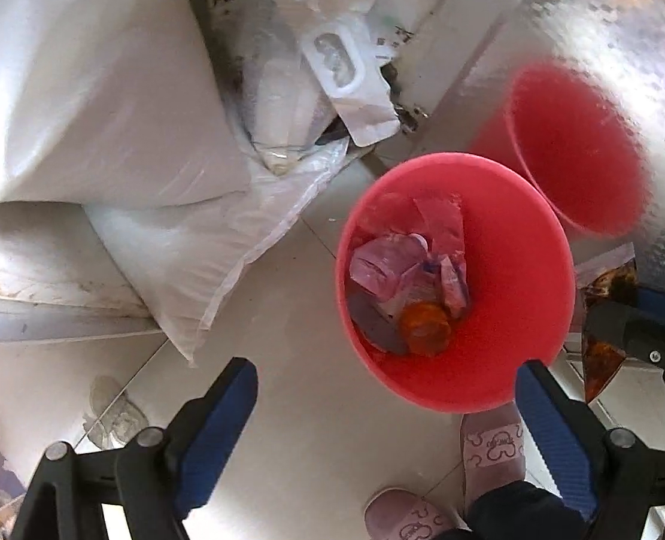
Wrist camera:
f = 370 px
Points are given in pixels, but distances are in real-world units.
**How far does point (x=412, y=521) sit from point (x=105, y=82)?**
56.3 centimeters

**Guess how far point (x=253, y=337) is from the lens.**
45.1 centimeters

**What distance separates point (x=248, y=182) from the camera?**
35.0 centimeters

**How far would I have to move to get from point (x=253, y=337) to point (x=256, y=226) in a straight line?**
16.0 centimeters

**Report the depth value at point (x=412, y=521).**
41.6 centimeters

